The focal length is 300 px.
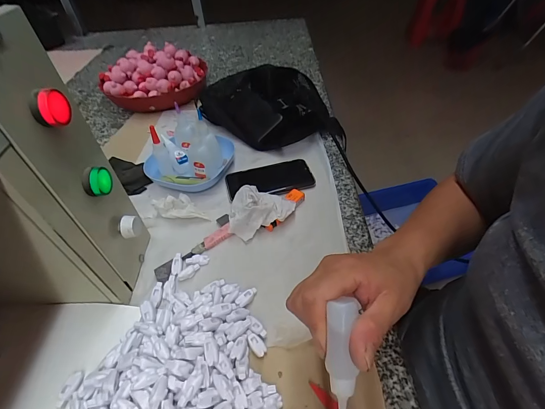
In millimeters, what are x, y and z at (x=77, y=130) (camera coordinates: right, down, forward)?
(-185, -70, 284)

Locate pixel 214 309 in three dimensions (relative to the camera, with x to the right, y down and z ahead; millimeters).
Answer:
(-62, 112, 319)

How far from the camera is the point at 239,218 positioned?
1.323 feet

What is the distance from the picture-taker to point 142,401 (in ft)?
0.83

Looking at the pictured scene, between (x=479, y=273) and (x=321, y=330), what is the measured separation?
0.524 ft

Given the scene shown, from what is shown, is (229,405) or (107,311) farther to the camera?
(107,311)

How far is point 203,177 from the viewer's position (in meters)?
0.49

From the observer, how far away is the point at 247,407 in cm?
26.5

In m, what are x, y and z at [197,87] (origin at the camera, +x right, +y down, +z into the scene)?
(-0.168, -0.262, 0.673)

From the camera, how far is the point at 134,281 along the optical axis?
14.65 inches

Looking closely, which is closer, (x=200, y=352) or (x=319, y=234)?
(x=200, y=352)

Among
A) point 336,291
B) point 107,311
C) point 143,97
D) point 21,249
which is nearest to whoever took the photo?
point 336,291

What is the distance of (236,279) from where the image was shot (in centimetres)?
36.8

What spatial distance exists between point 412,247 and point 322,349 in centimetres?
12.8

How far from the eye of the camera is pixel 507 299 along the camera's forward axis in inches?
9.06

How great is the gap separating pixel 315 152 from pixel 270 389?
37.5cm

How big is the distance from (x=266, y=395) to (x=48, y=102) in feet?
1.02

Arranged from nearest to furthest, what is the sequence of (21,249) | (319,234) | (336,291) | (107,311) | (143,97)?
(336,291), (21,249), (107,311), (319,234), (143,97)

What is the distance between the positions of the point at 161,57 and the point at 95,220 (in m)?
0.56

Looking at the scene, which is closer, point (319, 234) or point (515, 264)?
point (515, 264)

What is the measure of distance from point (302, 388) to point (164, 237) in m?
0.27

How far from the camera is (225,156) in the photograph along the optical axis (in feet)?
1.74

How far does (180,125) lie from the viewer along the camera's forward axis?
1.680ft
